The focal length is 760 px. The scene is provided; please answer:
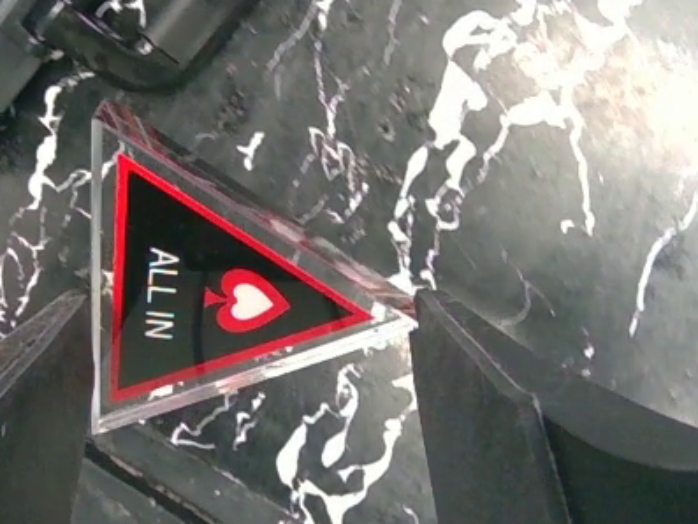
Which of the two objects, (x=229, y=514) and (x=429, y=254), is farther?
(x=229, y=514)

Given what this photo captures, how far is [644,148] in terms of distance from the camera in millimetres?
280

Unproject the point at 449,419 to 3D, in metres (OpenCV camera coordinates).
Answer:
(0.015, 0.024, 0.124)

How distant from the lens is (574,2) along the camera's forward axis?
0.920ft

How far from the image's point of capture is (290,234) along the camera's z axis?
141 mm

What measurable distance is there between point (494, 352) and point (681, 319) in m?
0.20

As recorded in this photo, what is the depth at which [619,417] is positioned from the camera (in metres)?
0.09

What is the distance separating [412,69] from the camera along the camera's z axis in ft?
0.97

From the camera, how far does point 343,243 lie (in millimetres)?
309

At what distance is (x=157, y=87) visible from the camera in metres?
0.31

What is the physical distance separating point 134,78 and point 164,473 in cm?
17.7

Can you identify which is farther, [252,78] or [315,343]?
[252,78]

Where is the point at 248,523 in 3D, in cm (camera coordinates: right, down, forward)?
(-4.4, 11.2, 33.4)

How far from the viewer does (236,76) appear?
1.026ft

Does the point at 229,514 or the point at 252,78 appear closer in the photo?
the point at 252,78

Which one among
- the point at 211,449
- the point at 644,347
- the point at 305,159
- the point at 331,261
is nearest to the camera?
the point at 331,261

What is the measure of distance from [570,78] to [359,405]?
0.490 ft

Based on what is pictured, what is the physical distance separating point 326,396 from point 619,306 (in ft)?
0.38

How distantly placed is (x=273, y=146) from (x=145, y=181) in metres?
0.19

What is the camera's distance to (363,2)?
298 millimetres

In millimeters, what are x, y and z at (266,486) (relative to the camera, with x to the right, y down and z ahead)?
(-36, 94, 327)

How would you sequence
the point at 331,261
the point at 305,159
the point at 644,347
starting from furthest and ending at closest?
the point at 305,159
the point at 644,347
the point at 331,261

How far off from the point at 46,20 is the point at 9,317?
146 millimetres
